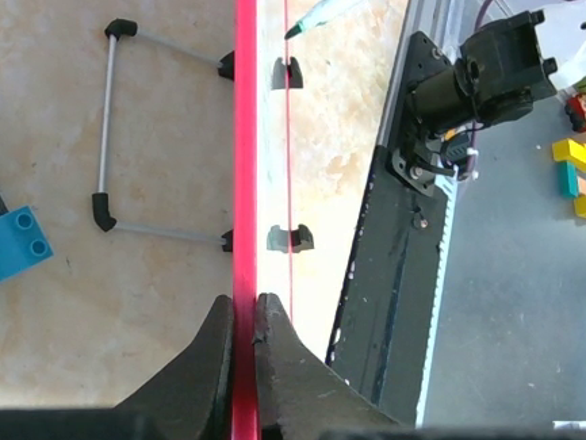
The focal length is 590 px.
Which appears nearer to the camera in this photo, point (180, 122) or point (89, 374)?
point (89, 374)

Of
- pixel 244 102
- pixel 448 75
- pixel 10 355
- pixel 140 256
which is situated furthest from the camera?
pixel 448 75

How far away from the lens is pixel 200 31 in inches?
18.65

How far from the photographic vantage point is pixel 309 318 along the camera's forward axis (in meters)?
0.49

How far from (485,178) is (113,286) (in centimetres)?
50.9

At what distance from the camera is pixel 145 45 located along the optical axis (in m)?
0.43

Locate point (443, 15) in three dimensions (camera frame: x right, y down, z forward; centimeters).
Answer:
(18.7, -25.6, 75.5)

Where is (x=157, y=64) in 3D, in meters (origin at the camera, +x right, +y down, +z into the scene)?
(-0.103, -0.118, 0.438)

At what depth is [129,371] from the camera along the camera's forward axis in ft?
1.21

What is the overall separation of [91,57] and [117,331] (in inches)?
7.45

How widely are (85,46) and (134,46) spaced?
4.0 cm

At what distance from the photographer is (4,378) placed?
316 mm

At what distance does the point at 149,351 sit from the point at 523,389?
47.8cm

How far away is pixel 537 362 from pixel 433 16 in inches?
17.19

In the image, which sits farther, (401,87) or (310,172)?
(401,87)

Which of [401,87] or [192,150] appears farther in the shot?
[401,87]

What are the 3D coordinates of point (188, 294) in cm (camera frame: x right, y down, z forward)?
(-7.5, 5.3, 41.2)

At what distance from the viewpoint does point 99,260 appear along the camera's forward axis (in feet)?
1.22

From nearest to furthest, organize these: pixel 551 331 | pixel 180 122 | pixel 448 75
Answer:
pixel 180 122
pixel 448 75
pixel 551 331

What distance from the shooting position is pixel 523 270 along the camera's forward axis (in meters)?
0.74

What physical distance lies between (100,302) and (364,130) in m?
0.33

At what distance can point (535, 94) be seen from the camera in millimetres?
556

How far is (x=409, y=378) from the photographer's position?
55.0 centimetres
